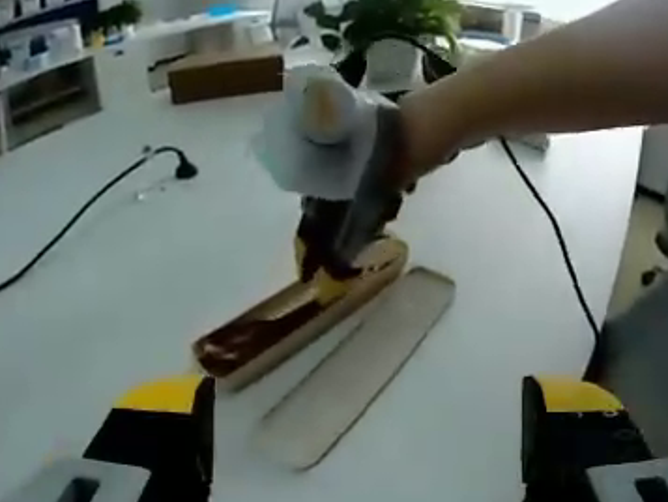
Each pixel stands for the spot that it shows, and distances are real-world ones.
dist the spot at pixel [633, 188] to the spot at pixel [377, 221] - 53.7 cm.
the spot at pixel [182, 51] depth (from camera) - 378.9 cm.
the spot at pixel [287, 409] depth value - 29.6 cm.
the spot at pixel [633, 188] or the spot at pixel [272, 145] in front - The spot at pixel [272, 145].
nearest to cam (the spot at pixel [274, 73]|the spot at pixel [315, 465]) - The spot at pixel [315, 465].
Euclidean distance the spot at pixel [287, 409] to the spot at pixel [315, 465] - 5.3 cm.
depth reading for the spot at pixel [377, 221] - 27.0 cm.
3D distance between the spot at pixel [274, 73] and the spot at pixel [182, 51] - 369.6 cm.
